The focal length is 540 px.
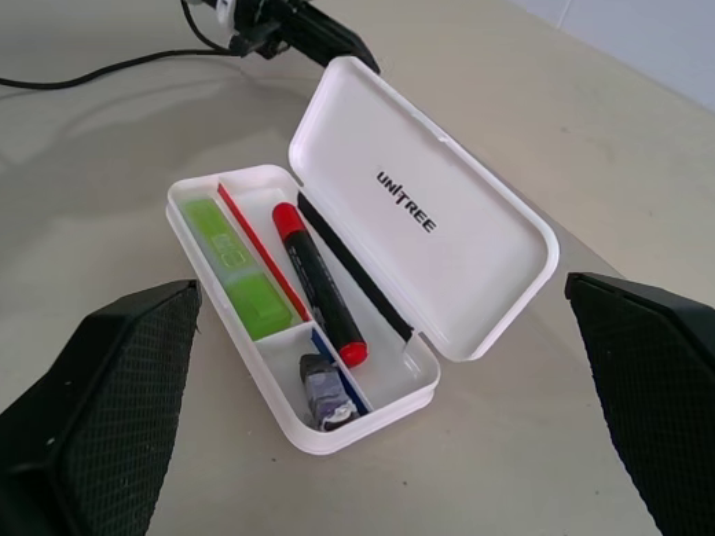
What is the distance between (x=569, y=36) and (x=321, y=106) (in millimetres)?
611

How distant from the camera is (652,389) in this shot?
0.077 m

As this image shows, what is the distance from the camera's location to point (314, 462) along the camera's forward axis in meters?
0.251

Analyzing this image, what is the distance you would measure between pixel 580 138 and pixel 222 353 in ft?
1.450

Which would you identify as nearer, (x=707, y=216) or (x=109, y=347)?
(x=109, y=347)

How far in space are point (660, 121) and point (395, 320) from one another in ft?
1.648

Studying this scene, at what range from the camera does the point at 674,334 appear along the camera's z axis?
0.072 m

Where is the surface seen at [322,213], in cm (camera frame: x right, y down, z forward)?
(-2.4, -3.7, 36.4)

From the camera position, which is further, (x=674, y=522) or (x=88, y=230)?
(x=88, y=230)

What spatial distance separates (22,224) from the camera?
1.039 feet

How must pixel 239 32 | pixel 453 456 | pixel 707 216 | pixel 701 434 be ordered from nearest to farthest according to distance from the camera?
1. pixel 701 434
2. pixel 453 456
3. pixel 239 32
4. pixel 707 216

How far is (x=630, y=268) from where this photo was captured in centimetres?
41.1

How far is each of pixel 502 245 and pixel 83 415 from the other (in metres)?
0.242

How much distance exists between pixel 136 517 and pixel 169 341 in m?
0.025

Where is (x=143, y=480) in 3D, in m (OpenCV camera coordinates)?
(-0.029, 0.029, 0.074)

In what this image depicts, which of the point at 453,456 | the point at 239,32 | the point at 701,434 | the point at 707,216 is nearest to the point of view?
the point at 701,434

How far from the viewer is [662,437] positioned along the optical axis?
0.245ft

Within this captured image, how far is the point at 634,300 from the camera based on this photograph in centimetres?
8.3

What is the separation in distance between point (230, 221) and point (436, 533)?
21.0cm

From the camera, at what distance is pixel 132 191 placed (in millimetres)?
357

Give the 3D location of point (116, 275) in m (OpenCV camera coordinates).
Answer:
(-0.138, 0.004, 0.307)

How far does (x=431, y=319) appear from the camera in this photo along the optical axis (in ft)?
1.013

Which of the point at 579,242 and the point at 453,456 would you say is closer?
the point at 453,456
